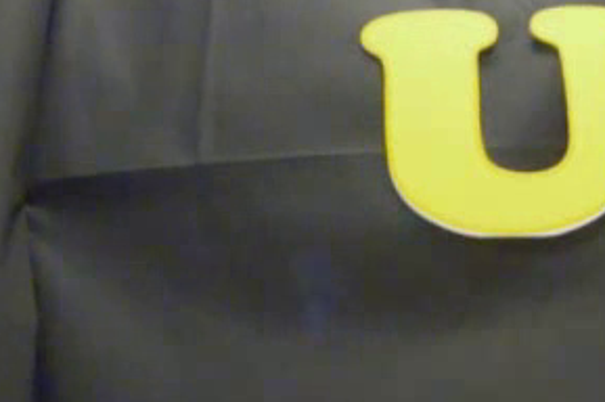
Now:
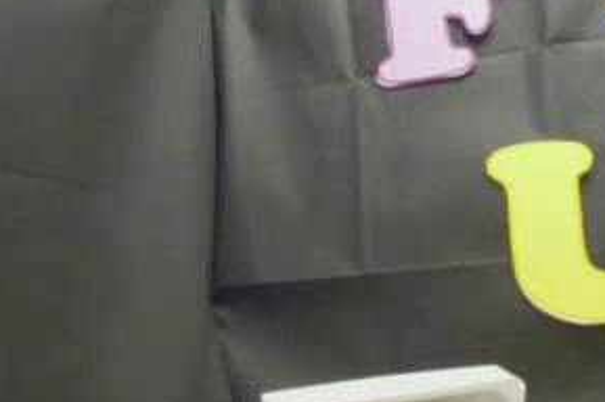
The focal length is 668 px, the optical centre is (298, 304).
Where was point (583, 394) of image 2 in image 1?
[472, 332]
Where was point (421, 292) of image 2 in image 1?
[274, 193]
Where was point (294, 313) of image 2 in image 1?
[121, 216]
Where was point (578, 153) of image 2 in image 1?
[480, 25]
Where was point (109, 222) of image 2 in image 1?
out of view
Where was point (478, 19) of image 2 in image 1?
out of view
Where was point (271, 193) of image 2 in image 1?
[104, 77]
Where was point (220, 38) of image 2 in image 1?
out of view
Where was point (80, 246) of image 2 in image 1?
out of view
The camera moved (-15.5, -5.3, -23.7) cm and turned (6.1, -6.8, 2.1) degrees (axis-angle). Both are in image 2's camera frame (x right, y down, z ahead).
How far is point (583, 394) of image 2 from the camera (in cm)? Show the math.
In image 1: (472, 332)
Lens distortion: too large to triangulate
Estimated depth ≈ 100.2 cm
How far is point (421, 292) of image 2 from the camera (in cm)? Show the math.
In image 1: (274, 193)
Lens distortion: too large to triangulate
Estimated depth ≈ 114.8 cm
